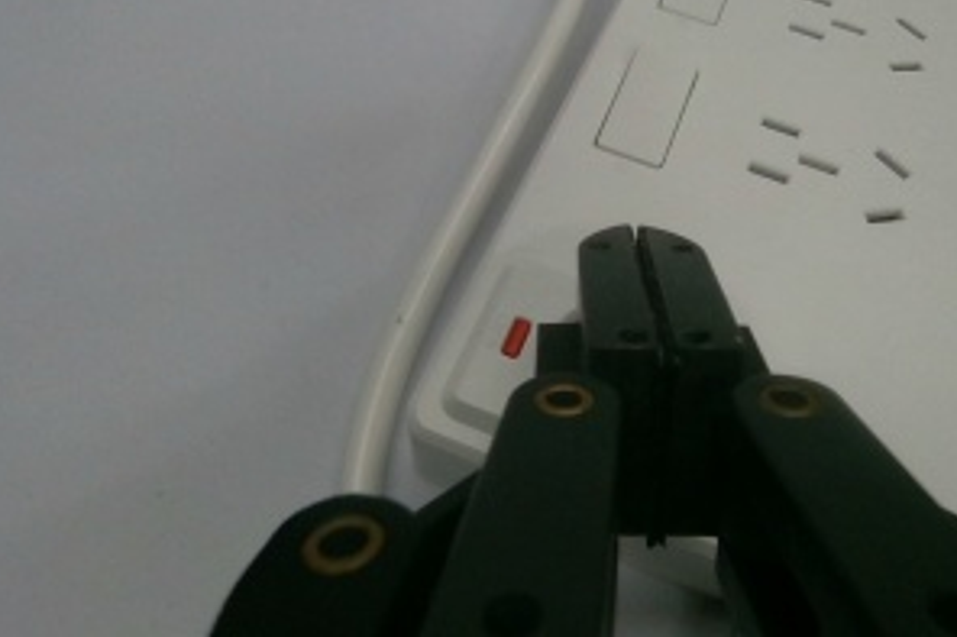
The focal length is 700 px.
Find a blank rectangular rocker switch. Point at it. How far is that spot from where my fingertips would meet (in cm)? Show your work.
Where the fingertips would meet: pixel (622, 295), depth ≈ 11.4 cm
Blank rectangular rocker switch: pixel (648, 108), depth ≈ 14.0 cm
Forward = object depth − fingertip depth = 14.0 − 11.4 = 2.6 cm
Right of the fingertips ≈ 0.7 cm
Down from the fingertips ≈ -3.6 cm
Total distance = √(forward² + right² + down²) = √(2.6² + 0.7² + (-3.6)²) = 4.5 cm
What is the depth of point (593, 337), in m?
0.078
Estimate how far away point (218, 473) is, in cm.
12.0
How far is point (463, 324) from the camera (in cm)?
11.1
